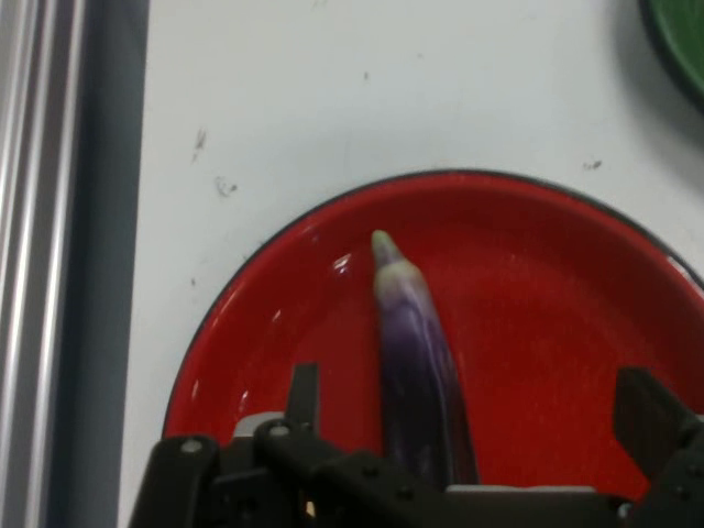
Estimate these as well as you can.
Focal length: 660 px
The distance between the camera and the purple eggplant seen at (417, 352) comes out to 266 millimeters.
Of the spot at (45, 163) and the spot at (431, 61), the one sitting further away is the spot at (45, 163).
As for the spot at (241, 492) and the spot at (348, 239), the farther away is the spot at (348, 239).
From the lens, the spot at (656, 446) is about 148 millimeters away.
